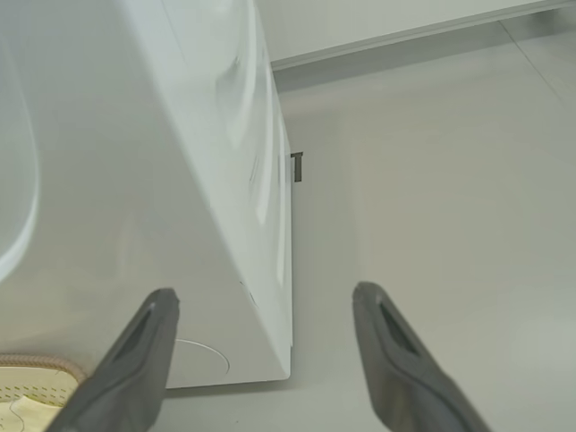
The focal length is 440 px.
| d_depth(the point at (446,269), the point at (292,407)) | 10 cm |
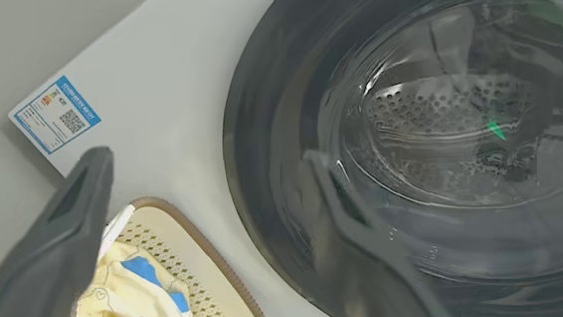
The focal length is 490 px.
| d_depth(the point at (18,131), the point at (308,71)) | 15 cm |
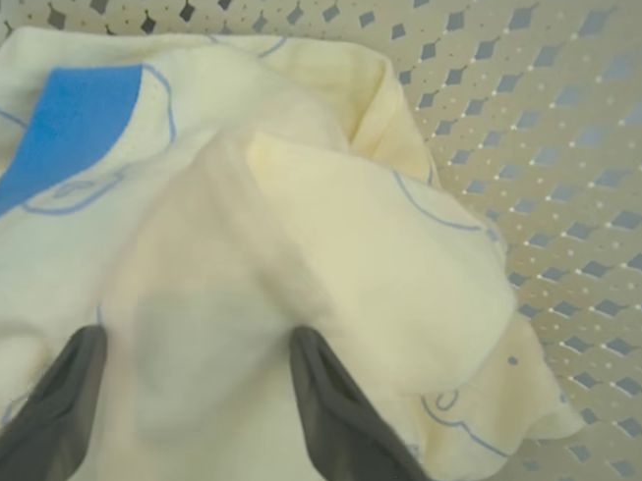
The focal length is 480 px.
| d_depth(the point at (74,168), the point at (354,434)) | 4 cm |
